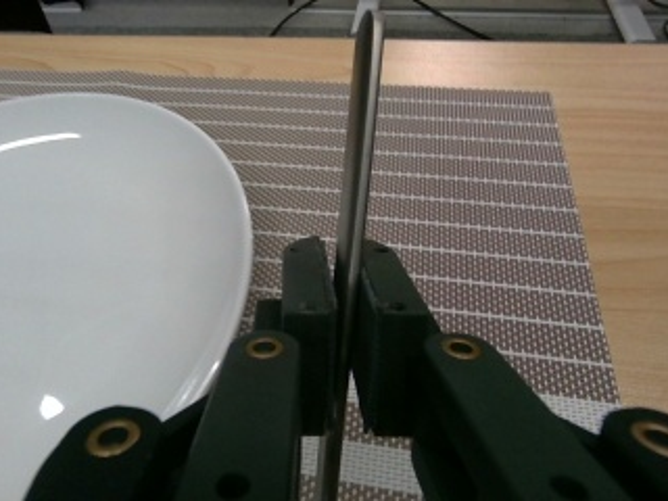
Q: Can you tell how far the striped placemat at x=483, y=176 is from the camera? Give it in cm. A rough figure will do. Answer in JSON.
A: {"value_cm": 20}
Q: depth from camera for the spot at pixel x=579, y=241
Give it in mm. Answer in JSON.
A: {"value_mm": 177}
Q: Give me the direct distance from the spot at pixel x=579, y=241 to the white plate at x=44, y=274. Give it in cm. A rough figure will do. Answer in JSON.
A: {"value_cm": 20}
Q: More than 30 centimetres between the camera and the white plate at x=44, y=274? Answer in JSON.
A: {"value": false}
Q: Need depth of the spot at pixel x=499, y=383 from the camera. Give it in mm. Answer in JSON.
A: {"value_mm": 64}
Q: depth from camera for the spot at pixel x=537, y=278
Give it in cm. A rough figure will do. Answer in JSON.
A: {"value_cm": 17}
